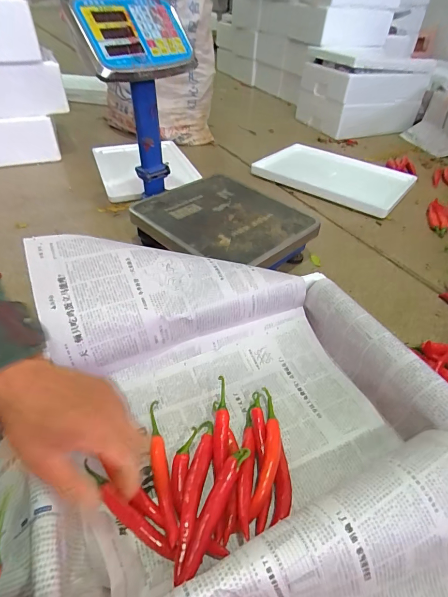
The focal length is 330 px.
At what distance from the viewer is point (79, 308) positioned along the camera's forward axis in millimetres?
449

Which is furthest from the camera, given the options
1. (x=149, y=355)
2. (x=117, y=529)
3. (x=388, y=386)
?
(x=149, y=355)

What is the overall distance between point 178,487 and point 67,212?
30.96 inches

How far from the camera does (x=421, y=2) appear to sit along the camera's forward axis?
1.870 m

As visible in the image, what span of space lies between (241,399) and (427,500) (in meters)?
0.243

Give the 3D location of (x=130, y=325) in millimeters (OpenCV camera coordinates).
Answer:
(-129, 38, 461)

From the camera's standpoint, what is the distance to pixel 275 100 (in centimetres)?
180.8

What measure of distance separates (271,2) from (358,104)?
822 millimetres

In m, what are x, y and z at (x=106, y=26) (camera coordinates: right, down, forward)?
(-0.220, -0.506, 0.623)

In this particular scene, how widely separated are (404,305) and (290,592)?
552mm

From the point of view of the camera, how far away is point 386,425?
1.487ft

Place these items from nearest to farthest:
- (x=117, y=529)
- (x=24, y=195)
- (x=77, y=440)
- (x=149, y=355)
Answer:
(x=77, y=440) < (x=117, y=529) < (x=149, y=355) < (x=24, y=195)

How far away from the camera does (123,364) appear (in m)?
0.500

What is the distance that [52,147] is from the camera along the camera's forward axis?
3.502 feet

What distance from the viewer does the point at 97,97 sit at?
4.961 feet

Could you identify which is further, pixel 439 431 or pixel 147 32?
pixel 147 32

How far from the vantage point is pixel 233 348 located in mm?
534

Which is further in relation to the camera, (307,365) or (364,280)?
(364,280)

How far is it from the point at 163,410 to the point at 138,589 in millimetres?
195

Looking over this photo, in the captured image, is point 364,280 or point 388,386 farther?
point 364,280

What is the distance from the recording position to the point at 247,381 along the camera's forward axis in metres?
0.508

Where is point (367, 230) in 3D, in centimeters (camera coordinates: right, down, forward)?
(38.1, -18.0, 88.8)

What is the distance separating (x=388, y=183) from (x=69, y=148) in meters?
1.135
